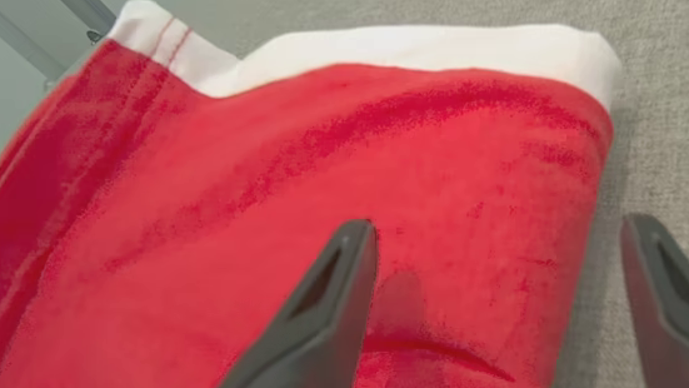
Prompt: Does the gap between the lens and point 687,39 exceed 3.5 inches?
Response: Yep

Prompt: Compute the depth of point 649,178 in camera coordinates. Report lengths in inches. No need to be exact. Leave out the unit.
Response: 6

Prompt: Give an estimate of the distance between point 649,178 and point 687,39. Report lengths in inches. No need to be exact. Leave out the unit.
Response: 2

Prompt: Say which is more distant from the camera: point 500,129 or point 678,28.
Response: point 678,28

